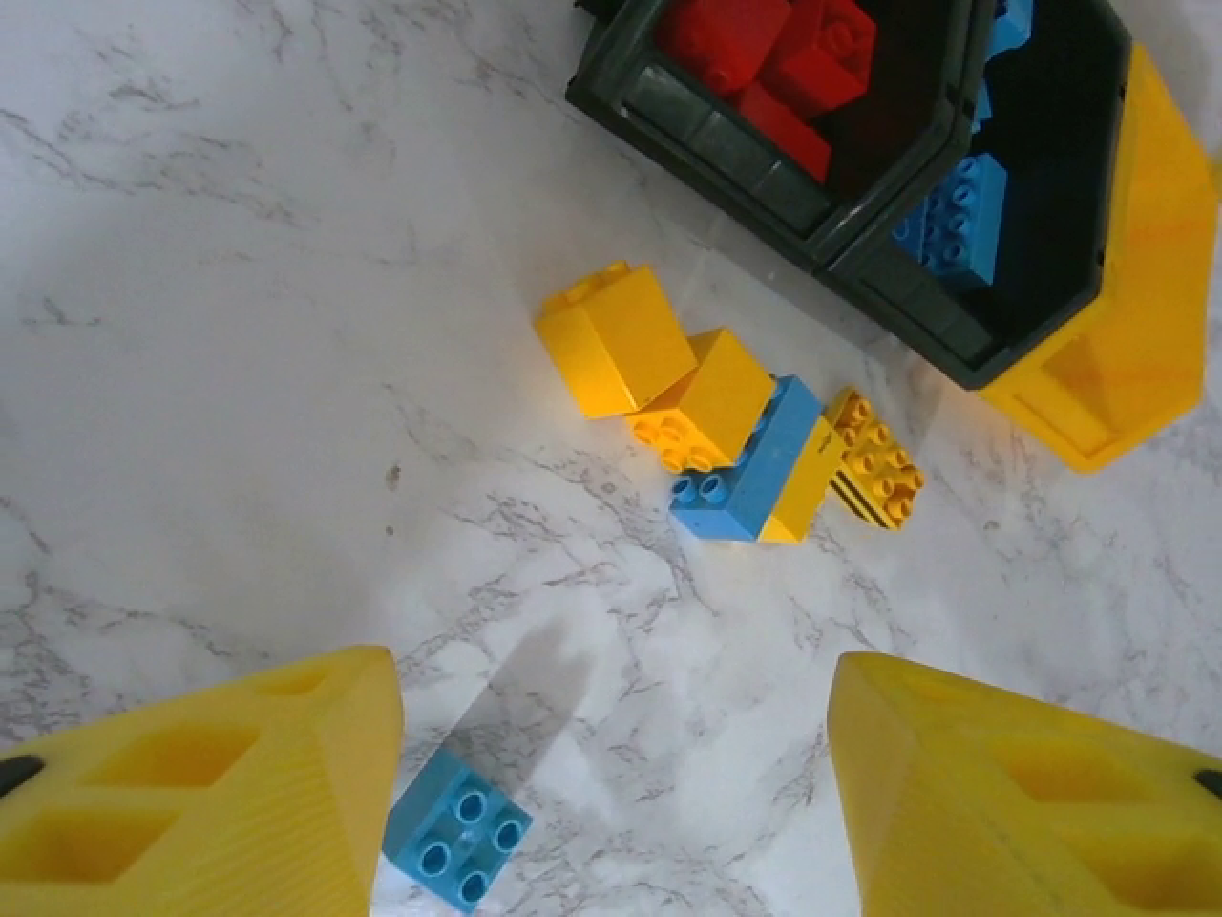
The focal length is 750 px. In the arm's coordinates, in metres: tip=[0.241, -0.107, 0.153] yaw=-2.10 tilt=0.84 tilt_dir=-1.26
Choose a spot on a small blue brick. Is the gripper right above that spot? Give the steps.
Small blue brick: at (459, 831)
Going straight down, the gripper lands at: (316, 585)
Gap right in the image ≈ 0.036 m
Gap up in the image ≈ -0.070 m
Image right, in the arm's axes = (cos(yaw), sin(yaw)) = (cos(-2.10), sin(-2.10)) = (-0.505, -0.863)
Image up, in the arm's axes = (-sin(yaw), cos(yaw)) = (0.863, -0.505)
Move = gap right × image right + gap up × image up = 0.036 × (-0.505, -0.863) + (-0.070) × (0.863, -0.505) = (-0.079, 0.004) m
Goal = tip + move = (0.241, -0.107) + (-0.079, 0.004) = (0.162, -0.103) m
Distance to move = √((-0.079)² + 0.004²) = 0.079 m
Lined up (within 0.02 m)? 0.079 ≥ 0.02, so no
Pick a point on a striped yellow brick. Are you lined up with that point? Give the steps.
Striped yellow brick: at (873, 459)
Going straight down, the gripper lands at: (316, 585)
Gap right in the image ≈ 0.219 m
Gap up in the image ≈ 0.045 m
Image right, in the arm's axes = (cos(yaw), sin(yaw)) = (cos(-2.10), sin(-2.10)) = (-0.505, -0.863)
Image up, in the arm's axes = (-sin(yaw), cos(yaw)) = (0.863, -0.505)
Move = gap right × image right + gap up × image up = 0.219 × (-0.505, -0.863) + 0.045 × (0.863, -0.505) = (-0.072, -0.212) m
Goal = tip + move = (0.241, -0.107) + (-0.072, -0.212) = (0.169, -0.319) m
Distance to move = √((-0.072)² + (-0.212)²) = 0.224 m
Lined up (within 0.02 m)? 0.224 ≥ 0.02, so no
